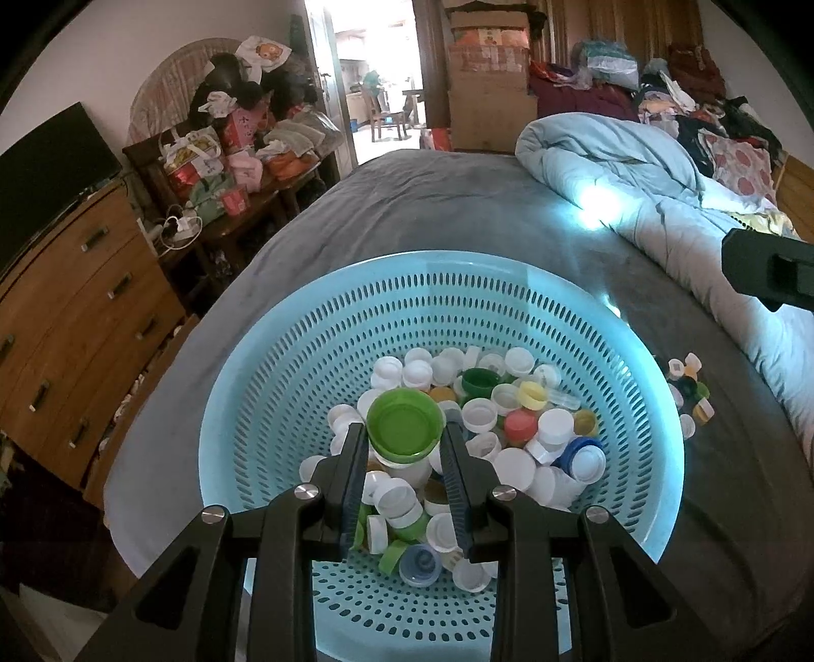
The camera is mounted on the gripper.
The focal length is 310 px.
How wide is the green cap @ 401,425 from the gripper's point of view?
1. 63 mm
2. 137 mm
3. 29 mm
3
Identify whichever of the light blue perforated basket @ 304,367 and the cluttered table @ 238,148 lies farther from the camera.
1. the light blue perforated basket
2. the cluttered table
2
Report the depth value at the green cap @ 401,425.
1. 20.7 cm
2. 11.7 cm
2
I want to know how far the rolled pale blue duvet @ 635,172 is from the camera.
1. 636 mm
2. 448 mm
1
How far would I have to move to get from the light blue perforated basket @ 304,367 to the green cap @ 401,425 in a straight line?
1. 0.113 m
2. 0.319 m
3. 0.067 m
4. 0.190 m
4
